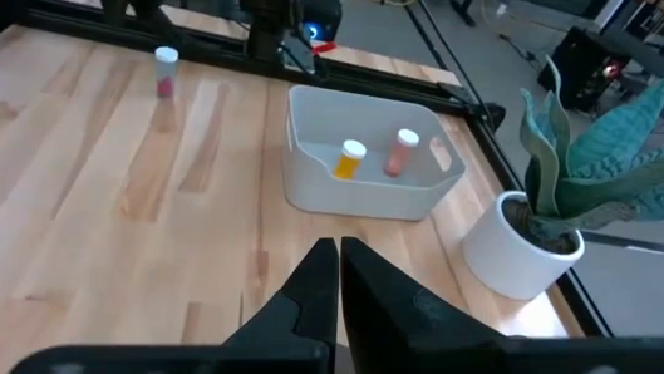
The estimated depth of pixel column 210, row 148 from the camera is 483 mm.
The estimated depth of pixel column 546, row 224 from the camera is 402 mm.
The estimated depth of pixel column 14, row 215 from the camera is 342 mm.
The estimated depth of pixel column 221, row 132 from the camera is 512 mm.
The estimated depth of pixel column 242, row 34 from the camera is 731 mm.
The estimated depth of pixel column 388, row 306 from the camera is 69 mm.
